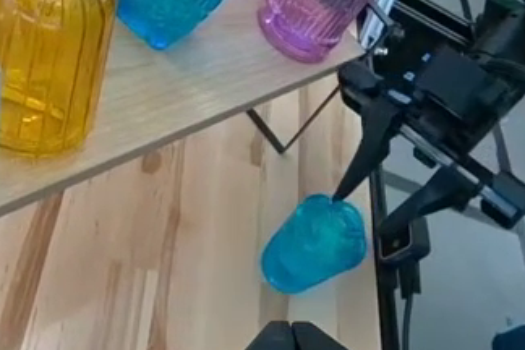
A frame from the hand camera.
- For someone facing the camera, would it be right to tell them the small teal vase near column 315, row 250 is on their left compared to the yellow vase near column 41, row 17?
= yes
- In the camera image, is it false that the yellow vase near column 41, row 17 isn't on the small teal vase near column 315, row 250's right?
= no
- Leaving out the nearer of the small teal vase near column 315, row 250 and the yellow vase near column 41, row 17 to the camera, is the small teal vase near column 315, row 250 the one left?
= yes
